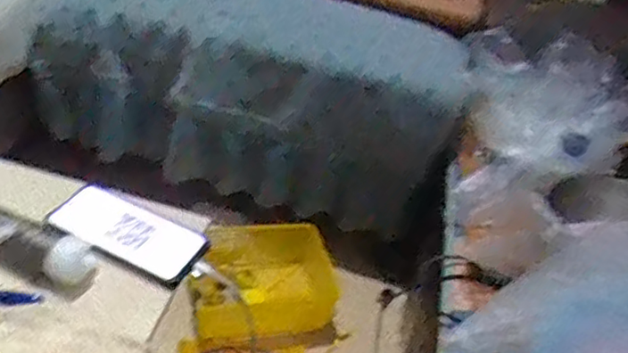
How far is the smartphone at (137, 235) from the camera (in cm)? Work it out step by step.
Edge pixels: (65, 200), (193, 266)
Actual size across the view ≈ 14.6 cm
Apparent size = √((193 - 65)² + (266 - 200)²) = 144 px
Focal length ≈ 640 px
Distance from the camera = focal length · actual size / apparent size = 640 · 14.6 / 144 = 64.9 cm
